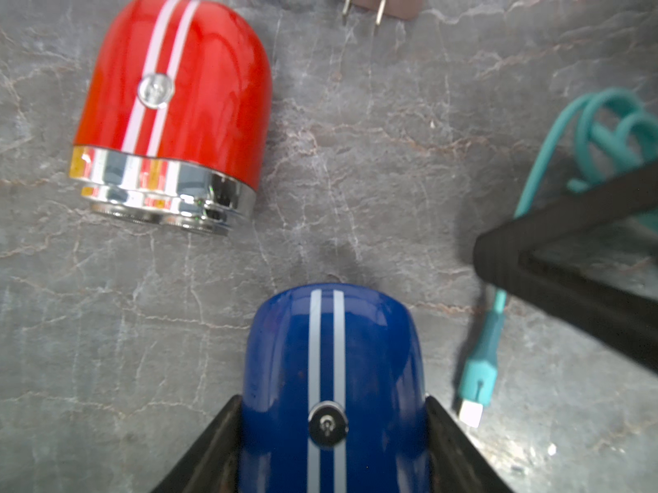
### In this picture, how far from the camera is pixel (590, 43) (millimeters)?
I'd say 115 millimeters.

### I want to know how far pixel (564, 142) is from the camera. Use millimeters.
It's roughly 111 millimeters from the lens.

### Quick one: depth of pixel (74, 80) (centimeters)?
Somewhere near 11.7 centimeters.

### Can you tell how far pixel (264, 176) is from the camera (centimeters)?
Somewhere near 11.2 centimeters.

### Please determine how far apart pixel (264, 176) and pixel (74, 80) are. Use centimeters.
Just about 8.8 centimeters.

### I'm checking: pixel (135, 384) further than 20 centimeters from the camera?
nope

